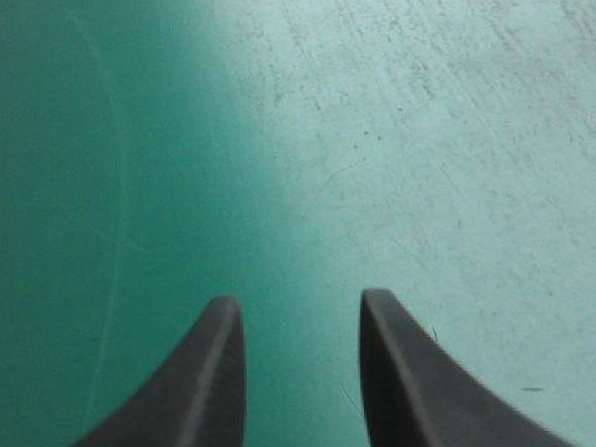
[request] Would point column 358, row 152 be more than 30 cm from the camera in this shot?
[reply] Yes
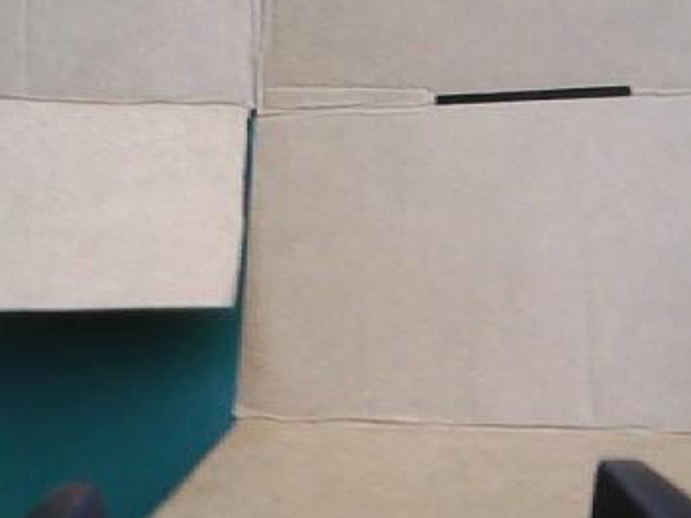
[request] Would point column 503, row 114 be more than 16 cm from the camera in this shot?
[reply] Yes
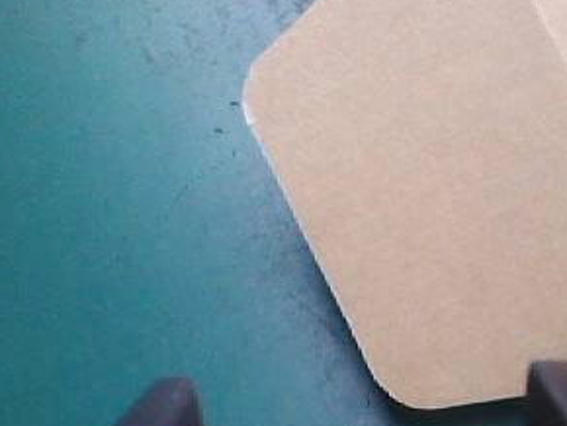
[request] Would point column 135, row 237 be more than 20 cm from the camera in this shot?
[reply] Yes
